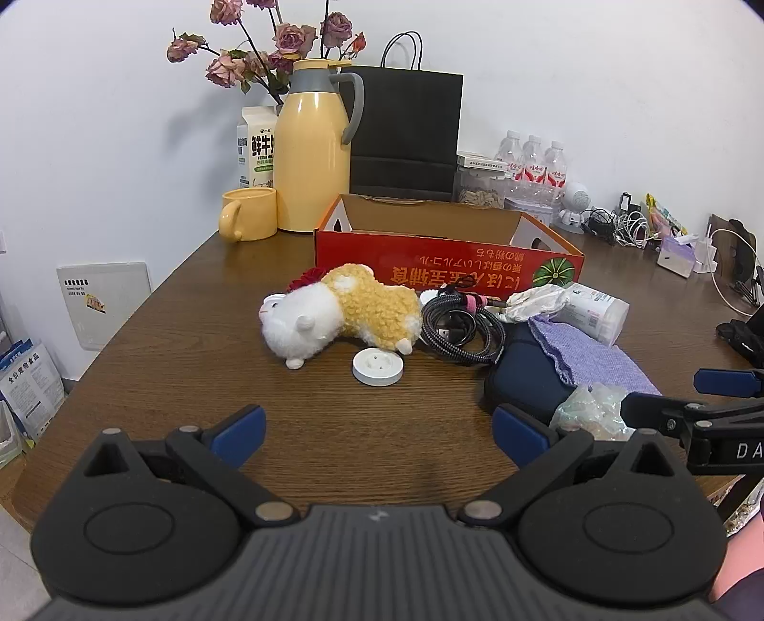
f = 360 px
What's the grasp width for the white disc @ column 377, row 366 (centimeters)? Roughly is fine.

4 centimeters

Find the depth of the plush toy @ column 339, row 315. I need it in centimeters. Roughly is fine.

30 centimeters

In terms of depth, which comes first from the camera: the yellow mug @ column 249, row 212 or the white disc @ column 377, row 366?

the white disc

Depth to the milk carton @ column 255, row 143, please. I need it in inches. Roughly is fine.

23 inches

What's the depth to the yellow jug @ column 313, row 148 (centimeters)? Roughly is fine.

54 centimeters

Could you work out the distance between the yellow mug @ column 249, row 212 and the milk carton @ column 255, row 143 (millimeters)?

170 millimeters

